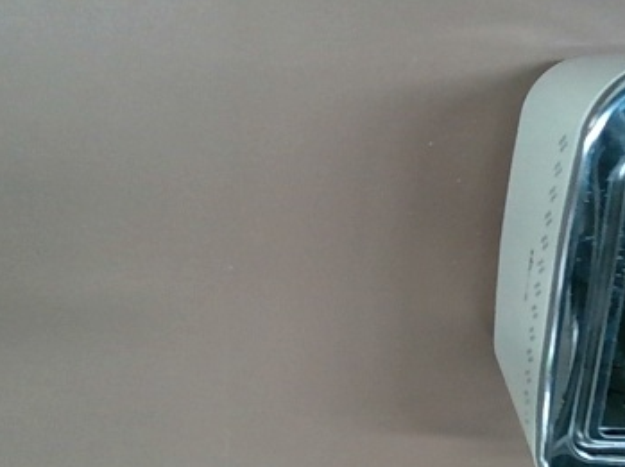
**Tell me how far into the scene pixel (x=6, y=220) sits, measured from the camera.**
Looks like 0.541m.

**depth of pixel (x=489, y=441)**
Maybe 0.550m.

**In this picture, how far from the camera is pixel (x=11, y=242)?**
0.545m.

**For this image, determine the depth of pixel (x=8, y=448).**
Roughly 0.590m from the viewpoint.

**Pixel (x=251, y=145) — depth?**
Its depth is about 0.510m.

**What's the camera's distance to pixel (x=547, y=24)?**
Pixel (x=547, y=24) sits about 0.469m away.

**is pixel (x=507, y=349) closer than 0.6m to the camera**
yes

**Estimate how far pixel (x=507, y=349) lies from pixel (x=6, y=220) in the physical scene.**
Estimated: 0.377m.

